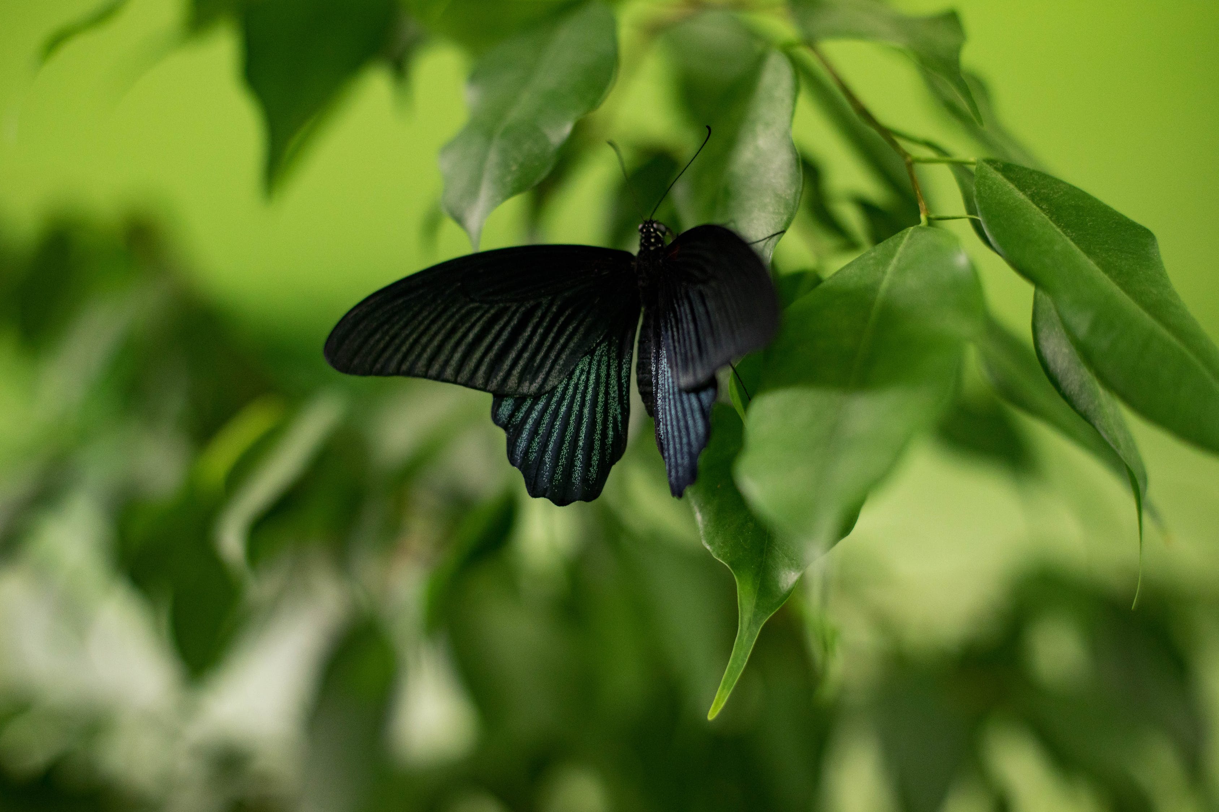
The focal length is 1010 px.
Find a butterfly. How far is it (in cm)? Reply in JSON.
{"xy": [577, 343], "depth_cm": 22.2}
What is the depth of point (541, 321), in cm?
22.2
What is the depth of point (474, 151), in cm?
22.6
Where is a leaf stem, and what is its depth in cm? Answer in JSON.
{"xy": [874, 126], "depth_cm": 23.3}
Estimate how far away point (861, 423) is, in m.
0.169
